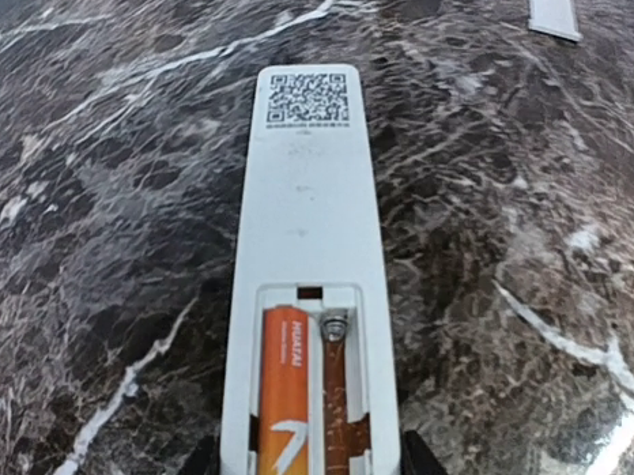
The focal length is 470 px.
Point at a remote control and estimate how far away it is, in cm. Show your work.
Location: (309, 219)
Opposite edges: (233, 298), (388, 298)
Size in the image = 388 − 233 = 155 px
Real size ≈ 3.4 cm
Distance = focal length × real size / size in the image = 470 × 3.4 / 155 = 10.3 cm
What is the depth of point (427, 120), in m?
0.175
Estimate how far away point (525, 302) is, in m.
0.133
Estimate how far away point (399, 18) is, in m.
0.210
